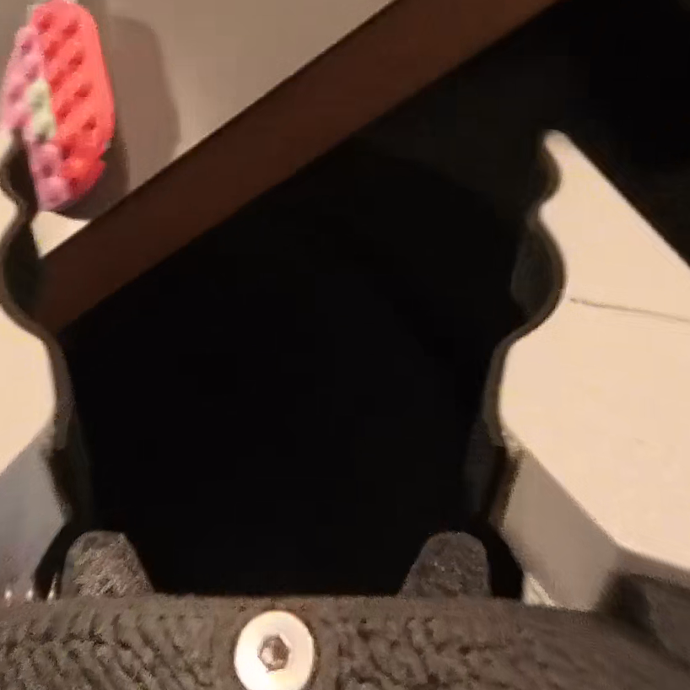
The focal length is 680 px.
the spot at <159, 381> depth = 22.4 cm
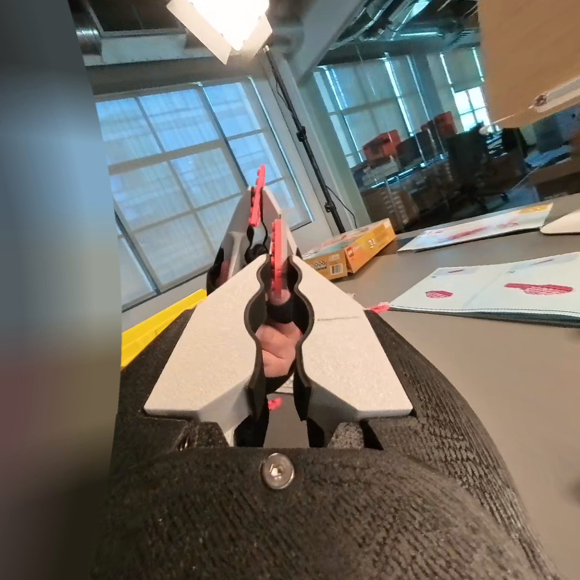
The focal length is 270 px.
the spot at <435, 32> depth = 441.8 cm
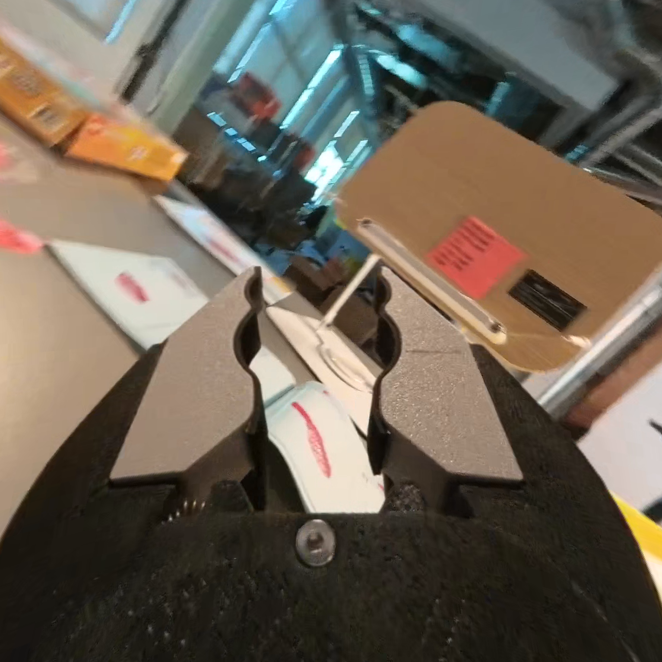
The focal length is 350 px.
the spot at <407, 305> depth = 11.0 cm
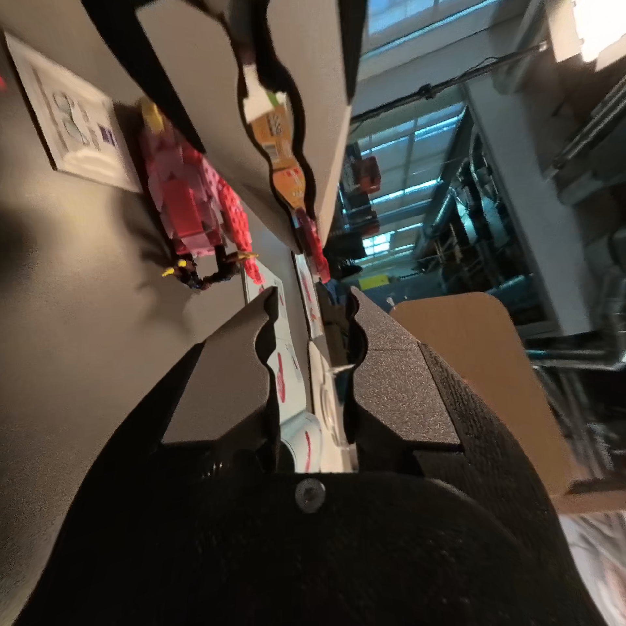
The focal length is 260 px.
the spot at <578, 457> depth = 301.7 cm
